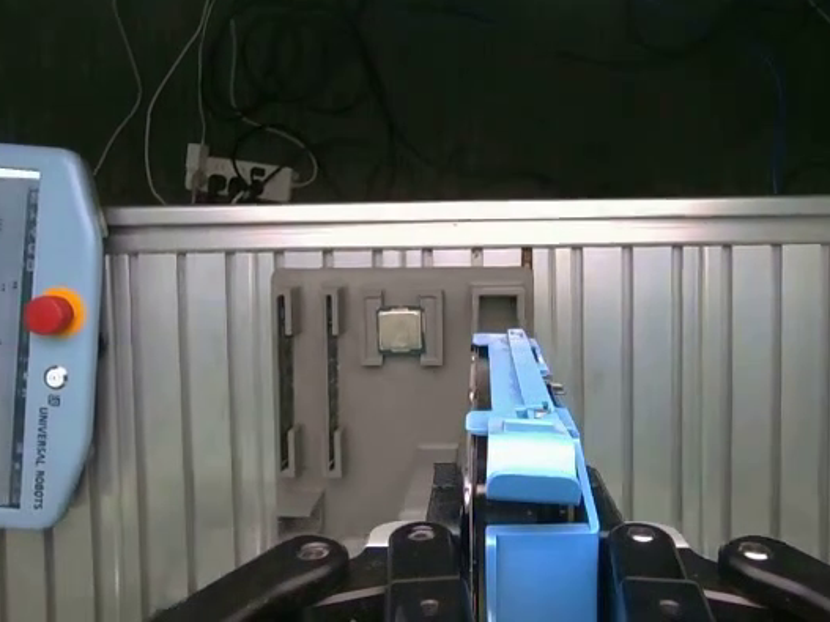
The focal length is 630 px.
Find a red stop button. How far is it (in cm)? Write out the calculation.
Pixel: (48, 314)
Opposite edges: (49, 295), (49, 334)
Span in the image = 334 − 295 = 39 px
Physical span ≈ 2.9 cm
Distance = focal length × physical span / span in the image = 630 × 2.9 / 39 = 46.8 cm
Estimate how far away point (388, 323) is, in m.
0.48
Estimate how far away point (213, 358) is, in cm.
49.9
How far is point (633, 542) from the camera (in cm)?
11.1
